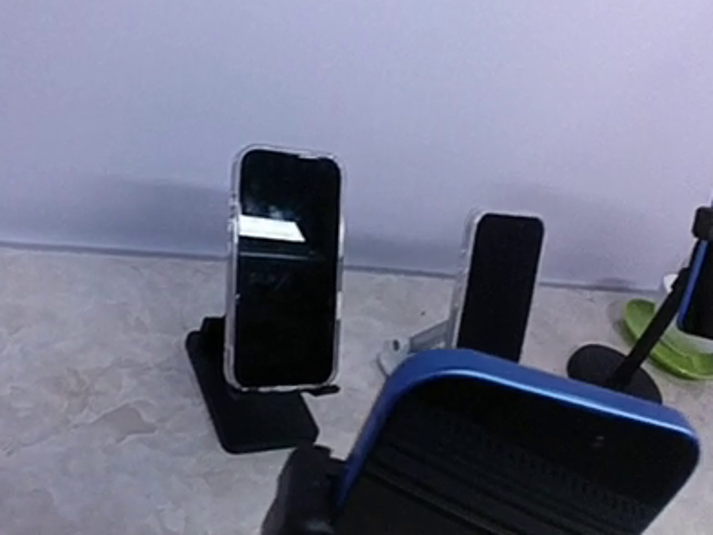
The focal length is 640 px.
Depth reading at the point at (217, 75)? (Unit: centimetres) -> 51.0 cm
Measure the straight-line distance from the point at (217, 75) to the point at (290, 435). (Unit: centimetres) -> 29.5 cm
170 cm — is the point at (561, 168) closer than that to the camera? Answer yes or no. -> Yes
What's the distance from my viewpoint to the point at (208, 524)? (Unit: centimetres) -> 35.1 cm
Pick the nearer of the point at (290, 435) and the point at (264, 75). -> The point at (290, 435)
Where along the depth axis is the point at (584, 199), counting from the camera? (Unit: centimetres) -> 74.6 cm
